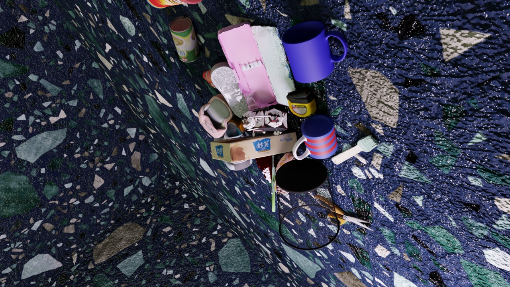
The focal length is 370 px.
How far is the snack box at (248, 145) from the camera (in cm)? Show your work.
Edge pixels: (211, 153), (295, 144)
True size across the line of sight ~ 24.1 cm
Size in the image = sqrt((295 - 211)**2 + (153 - 144)**2) = 84 px
Depth = focal length * true size / size in the image = 370 * 24.1 / 84 = 106.2 cm
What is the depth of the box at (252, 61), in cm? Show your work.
Edge pixels: (242, 22), (271, 105)
True size across the line of sight ~ 21.1 cm
Size in the image = sqrt((271 - 242)**2 + (105 - 22)**2) = 88 px
Depth = focal length * true size / size in the image = 370 * 21.1 / 88 = 88.7 cm
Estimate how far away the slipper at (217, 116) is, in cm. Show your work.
Edge pixels: (201, 106), (225, 133)
True size across the line of sight ~ 11.5 cm
Size in the image = sqrt((225 - 201)**2 + (133 - 106)**2) = 36 px
Depth = focal length * true size / size in the image = 370 * 11.5 / 36 = 118.2 cm
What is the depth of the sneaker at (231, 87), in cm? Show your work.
Edge pixels: (213, 61), (245, 112)
True size across the line of sight ~ 16.5 cm
Size in the image = sqrt((245 - 213)**2 + (112 - 61)**2) = 60 px
Depth = focal length * true size / size in the image = 370 * 16.5 / 60 = 101.8 cm
